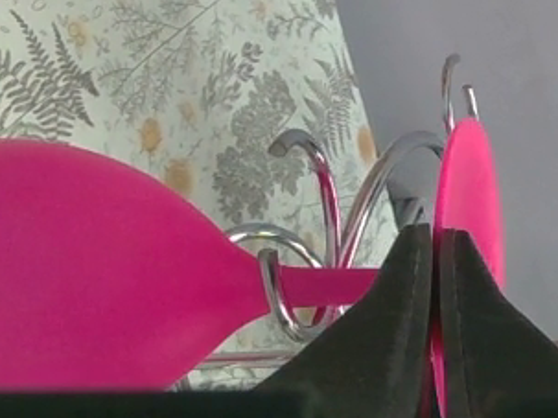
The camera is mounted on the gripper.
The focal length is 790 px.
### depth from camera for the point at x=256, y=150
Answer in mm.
642 mm

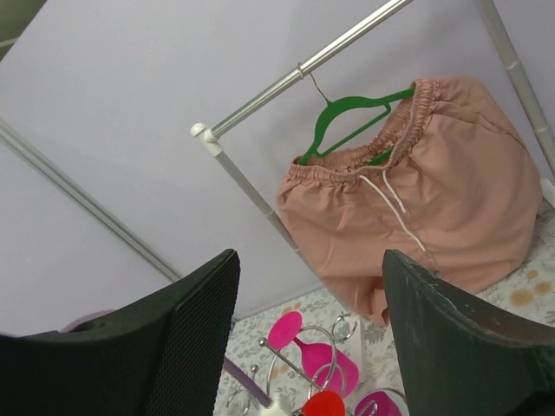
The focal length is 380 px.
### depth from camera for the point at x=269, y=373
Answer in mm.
930 mm

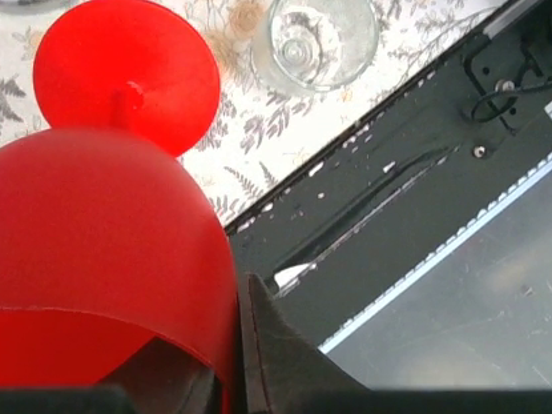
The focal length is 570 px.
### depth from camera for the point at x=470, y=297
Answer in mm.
497 mm

